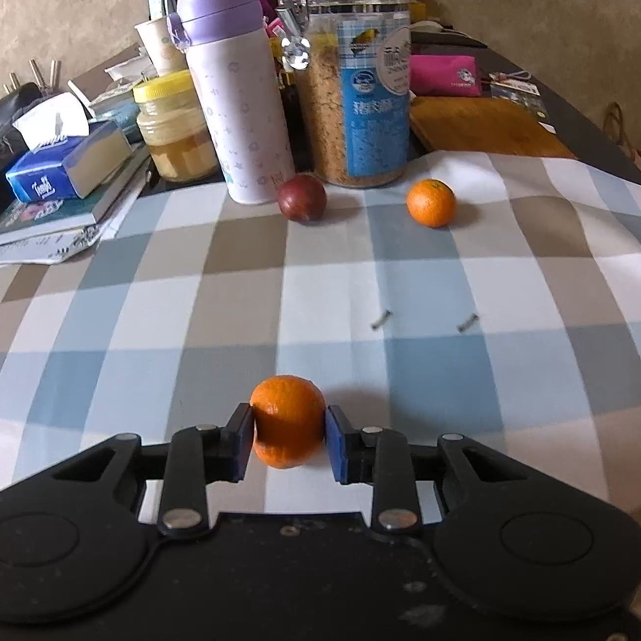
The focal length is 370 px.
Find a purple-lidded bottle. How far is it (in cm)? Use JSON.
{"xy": [241, 114], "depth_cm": 24.1}
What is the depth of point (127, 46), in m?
1.00
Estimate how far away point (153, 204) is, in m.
0.34
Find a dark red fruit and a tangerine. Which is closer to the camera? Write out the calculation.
Dark red fruit: pixel (302, 198), depth ≈ 26.3 cm
Tangerine: pixel (288, 427), depth ≈ 13.4 cm
Depths: 13.4 < 26.3
Closer: tangerine
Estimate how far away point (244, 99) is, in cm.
23.2
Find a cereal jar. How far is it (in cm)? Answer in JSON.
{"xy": [357, 99], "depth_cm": 22.8}
